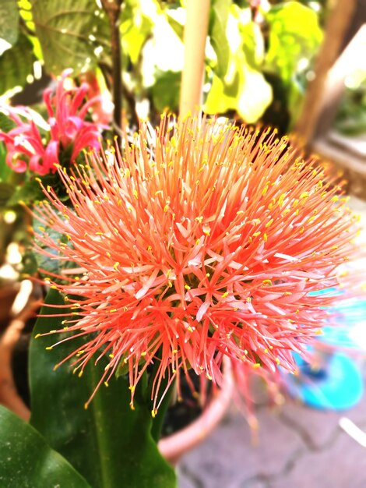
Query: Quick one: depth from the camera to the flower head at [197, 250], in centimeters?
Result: 39.4
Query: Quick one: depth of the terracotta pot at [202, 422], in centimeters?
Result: 60.1
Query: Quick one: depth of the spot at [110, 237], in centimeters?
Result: 40.9
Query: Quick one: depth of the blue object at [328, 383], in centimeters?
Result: 85.8
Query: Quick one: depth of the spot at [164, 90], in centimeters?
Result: 56.6
